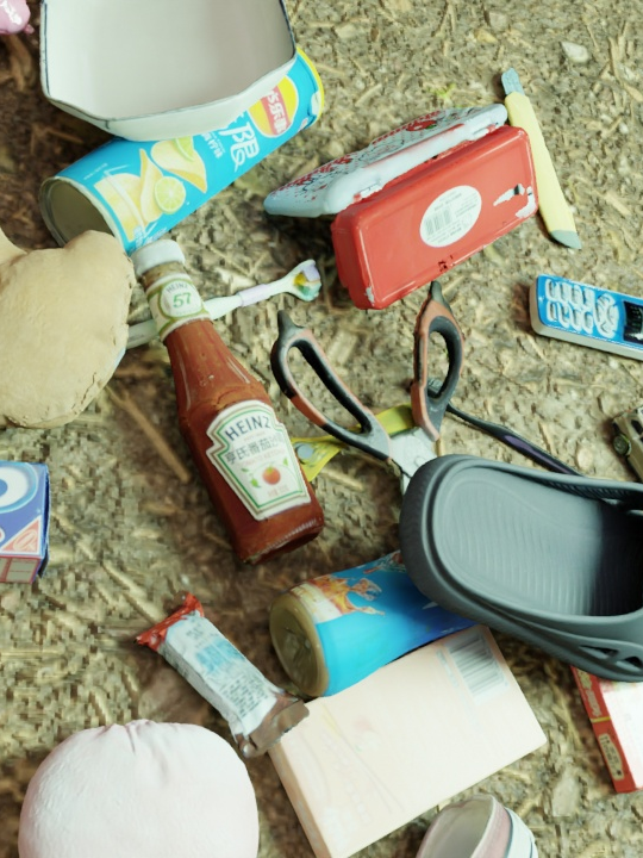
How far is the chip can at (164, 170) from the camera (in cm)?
73.4
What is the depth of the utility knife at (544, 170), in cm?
89.5
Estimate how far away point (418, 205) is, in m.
0.761
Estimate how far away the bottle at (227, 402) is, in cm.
66.3
